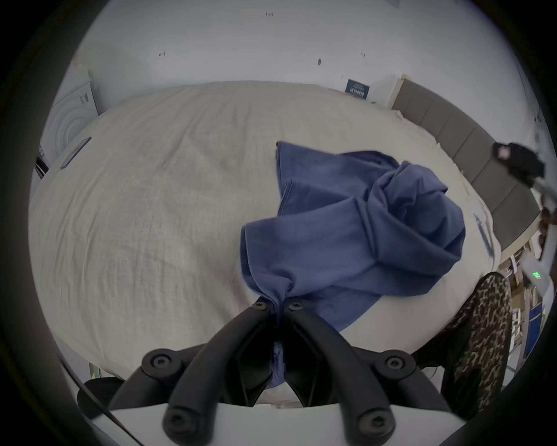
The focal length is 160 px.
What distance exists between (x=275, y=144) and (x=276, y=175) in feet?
0.285

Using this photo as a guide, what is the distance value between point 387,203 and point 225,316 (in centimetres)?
23.0

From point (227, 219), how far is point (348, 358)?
0.552 feet

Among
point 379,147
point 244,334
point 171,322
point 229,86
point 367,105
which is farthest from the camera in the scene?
point 367,105

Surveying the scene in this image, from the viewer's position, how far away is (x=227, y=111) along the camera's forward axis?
0.336 metres

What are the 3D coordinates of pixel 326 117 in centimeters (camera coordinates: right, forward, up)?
(13.4, 39.1, 30.0)

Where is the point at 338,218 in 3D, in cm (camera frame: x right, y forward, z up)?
(7.1, 18.6, 0.6)

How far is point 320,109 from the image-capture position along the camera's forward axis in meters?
0.430

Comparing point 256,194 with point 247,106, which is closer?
point 256,194

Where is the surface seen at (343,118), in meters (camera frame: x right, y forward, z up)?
(0.200, 0.417, 0.327)

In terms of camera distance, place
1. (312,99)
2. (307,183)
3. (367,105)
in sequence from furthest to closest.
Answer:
(367,105) > (312,99) > (307,183)

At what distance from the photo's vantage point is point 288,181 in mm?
210

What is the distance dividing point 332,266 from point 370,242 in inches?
2.36

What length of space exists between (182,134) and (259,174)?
201mm

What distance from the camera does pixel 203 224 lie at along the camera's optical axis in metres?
0.171

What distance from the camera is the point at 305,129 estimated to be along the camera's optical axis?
322 mm

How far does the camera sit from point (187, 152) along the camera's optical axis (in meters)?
0.233

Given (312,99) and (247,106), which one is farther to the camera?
(312,99)

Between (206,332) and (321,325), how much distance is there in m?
0.106

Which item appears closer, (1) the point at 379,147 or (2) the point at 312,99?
(1) the point at 379,147

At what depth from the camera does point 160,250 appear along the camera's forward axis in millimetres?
145

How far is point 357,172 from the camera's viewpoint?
249 mm

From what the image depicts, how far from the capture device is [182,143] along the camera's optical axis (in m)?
0.245
